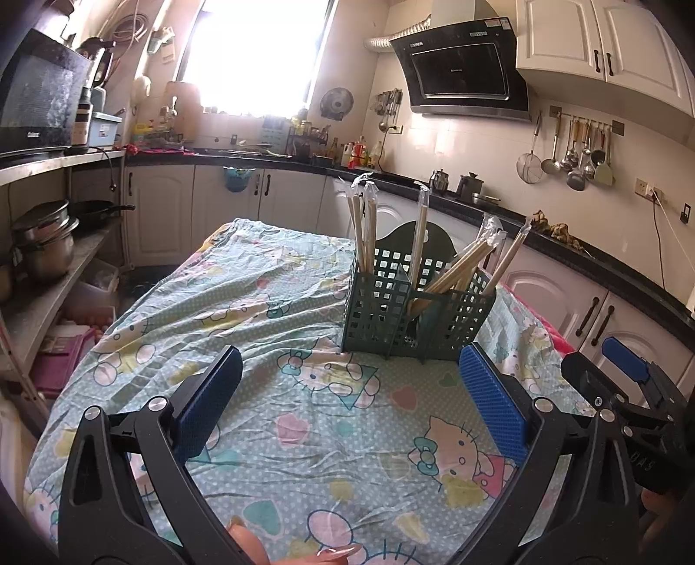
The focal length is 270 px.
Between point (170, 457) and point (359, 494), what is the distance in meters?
0.173

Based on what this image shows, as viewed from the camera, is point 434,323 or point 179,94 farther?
point 179,94

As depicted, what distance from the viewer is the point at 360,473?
17.3 centimetres

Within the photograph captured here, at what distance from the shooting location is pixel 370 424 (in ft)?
0.732

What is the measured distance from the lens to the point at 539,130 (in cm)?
95.8

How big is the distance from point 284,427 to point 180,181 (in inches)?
56.34

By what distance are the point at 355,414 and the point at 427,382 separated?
10.3 centimetres

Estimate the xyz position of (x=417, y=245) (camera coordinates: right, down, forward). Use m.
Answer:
(0.070, -0.031, 0.261)

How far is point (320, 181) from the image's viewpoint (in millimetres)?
1628

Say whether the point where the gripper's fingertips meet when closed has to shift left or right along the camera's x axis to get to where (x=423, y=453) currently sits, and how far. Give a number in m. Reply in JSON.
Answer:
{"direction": "right", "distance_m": 0.069}

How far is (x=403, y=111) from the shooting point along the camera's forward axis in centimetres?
175.1

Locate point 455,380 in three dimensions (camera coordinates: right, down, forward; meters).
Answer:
(0.135, 0.130, 0.299)

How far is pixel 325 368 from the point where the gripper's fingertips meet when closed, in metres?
0.166

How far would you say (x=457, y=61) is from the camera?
1052 mm

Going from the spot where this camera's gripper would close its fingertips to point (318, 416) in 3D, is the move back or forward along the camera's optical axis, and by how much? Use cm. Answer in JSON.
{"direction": "forward", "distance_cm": 9.0}

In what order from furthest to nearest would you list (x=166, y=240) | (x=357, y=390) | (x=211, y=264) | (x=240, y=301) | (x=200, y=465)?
(x=166, y=240), (x=211, y=264), (x=240, y=301), (x=357, y=390), (x=200, y=465)

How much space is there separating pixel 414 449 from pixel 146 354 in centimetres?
29.2

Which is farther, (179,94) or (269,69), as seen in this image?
(269,69)

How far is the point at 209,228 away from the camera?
1.378m

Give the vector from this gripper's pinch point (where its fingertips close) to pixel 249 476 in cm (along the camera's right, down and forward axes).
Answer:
(-7.3, 11.4, 1.9)

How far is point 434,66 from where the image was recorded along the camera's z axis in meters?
1.202

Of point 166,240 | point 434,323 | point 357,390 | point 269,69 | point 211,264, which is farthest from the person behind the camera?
point 269,69

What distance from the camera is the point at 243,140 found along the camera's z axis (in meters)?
1.710

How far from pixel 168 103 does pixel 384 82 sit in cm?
173.2

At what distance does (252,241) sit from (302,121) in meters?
1.693

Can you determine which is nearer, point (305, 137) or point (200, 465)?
point (200, 465)

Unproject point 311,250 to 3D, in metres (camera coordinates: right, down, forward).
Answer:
(-0.081, -0.062, 0.608)
